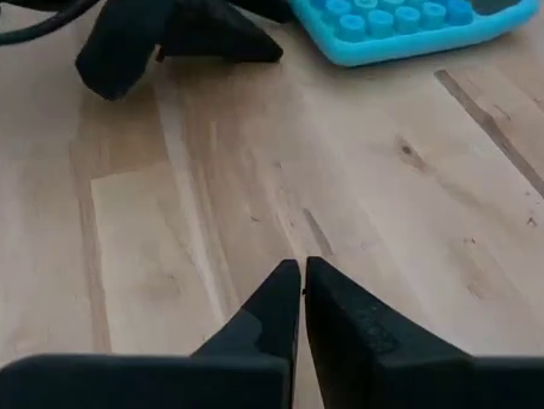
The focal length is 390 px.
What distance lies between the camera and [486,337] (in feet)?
0.537

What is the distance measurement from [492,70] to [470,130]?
6.3 cm

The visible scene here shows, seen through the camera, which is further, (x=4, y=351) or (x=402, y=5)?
(x=402, y=5)

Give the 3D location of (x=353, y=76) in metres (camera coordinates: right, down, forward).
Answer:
(0.053, -0.084, 0.256)

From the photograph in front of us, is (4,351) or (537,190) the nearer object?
(4,351)

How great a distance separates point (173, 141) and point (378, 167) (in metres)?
0.117

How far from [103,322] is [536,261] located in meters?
0.198

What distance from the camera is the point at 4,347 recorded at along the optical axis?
0.159 metres

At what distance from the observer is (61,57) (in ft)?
0.875

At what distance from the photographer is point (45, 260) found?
181 mm

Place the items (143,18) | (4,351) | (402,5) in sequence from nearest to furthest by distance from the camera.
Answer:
1. (4,351)
2. (143,18)
3. (402,5)

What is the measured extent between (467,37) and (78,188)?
25.7 centimetres

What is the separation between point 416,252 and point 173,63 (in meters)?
0.196

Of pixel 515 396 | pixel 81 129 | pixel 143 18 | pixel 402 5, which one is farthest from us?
pixel 402 5

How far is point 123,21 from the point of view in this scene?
19.4 cm

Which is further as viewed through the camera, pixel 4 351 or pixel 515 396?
pixel 4 351

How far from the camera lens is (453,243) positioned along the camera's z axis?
0.188 meters

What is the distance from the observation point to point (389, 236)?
190mm

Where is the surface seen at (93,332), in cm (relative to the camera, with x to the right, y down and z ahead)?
(-7.6, 5.4, 16.3)

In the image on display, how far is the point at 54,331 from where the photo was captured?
163 millimetres

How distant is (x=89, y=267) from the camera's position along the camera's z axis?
0.588ft

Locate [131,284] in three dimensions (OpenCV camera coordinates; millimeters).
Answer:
(-64, 36, 175)

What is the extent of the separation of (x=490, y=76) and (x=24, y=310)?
298mm
